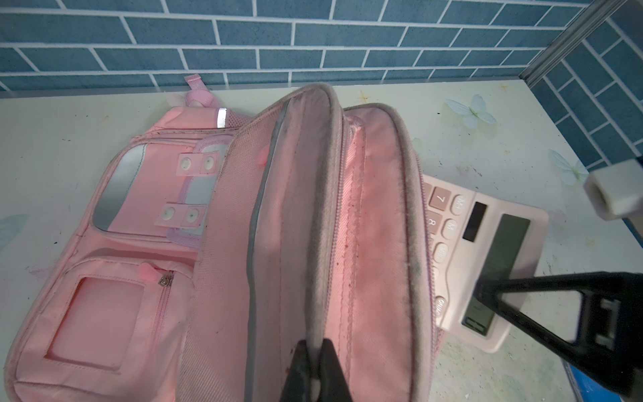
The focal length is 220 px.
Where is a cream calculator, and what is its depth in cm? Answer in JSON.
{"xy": [487, 232], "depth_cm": 19.6}
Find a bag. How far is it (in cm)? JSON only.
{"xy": [255, 250], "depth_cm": 14.0}
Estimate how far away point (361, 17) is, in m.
0.393
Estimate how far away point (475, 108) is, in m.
0.505
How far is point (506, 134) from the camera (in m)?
0.491
